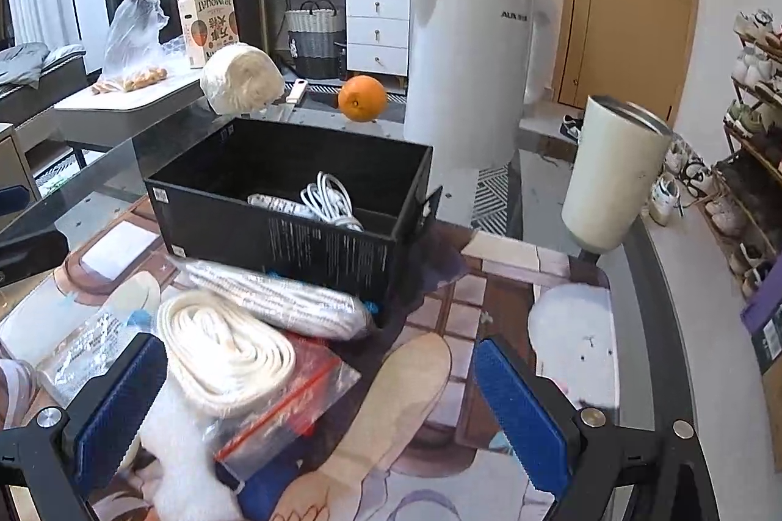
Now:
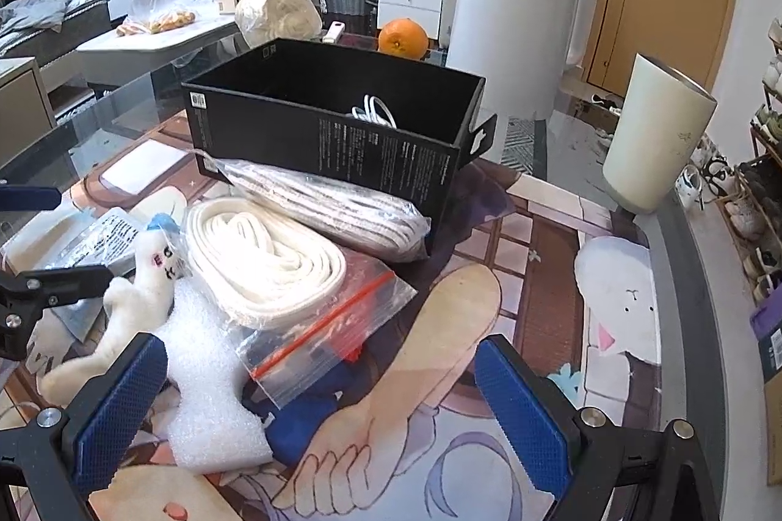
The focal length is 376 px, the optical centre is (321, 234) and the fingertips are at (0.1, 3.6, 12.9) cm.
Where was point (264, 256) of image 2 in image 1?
[224, 352]
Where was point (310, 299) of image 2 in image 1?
[263, 391]
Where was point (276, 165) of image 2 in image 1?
[231, 263]
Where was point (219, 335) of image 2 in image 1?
[191, 419]
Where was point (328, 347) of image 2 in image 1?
[281, 430]
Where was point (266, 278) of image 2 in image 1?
[226, 373]
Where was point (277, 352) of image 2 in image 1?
[236, 438]
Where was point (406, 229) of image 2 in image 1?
[348, 321]
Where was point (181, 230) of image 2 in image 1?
[152, 324]
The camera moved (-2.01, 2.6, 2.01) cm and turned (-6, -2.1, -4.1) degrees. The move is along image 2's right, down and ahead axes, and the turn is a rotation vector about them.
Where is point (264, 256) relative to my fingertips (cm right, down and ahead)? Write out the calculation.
Match in image 1: (224, 352)
Lens distortion: too large to triangulate
Depth by eye ≈ 15.9 cm
Right of the camera = (x − centre x) × depth ÷ focal length = (264 − 321) × 15.9 ÷ 376 = -2.4 cm
Down from the camera = (y − centre y) × depth ÷ focal length = (256 − 234) × 15.9 ÷ 376 = 0.9 cm
Offset = (right, down, depth) − fingertips = (-2.4, 0.9, 15.9) − (0.1, 3.6, 12.9) = (-2.5, -2.7, 3.0) cm
If I closed now, would that point be between the fingertips? no
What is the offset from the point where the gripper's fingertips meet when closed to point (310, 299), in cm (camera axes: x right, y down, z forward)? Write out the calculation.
Match in image 1: (263, 391)
Lens distortion: too large to triangulate
Depth by eye ≈ 14.1 cm
Right of the camera = (x − centre x) × depth ÷ focal length = (310 − 321) × 14.1 ÷ 376 = -0.4 cm
Down from the camera = (y − centre y) × depth ÷ focal length = (299 − 234) × 14.1 ÷ 376 = 2.4 cm
Offset = (right, down, depth) − fingertips = (-0.4, 2.4, 14.1) − (0.1, 3.6, 12.9) = (-0.5, -1.2, 1.2) cm
If I closed now, would that point be between the fingertips? maybe
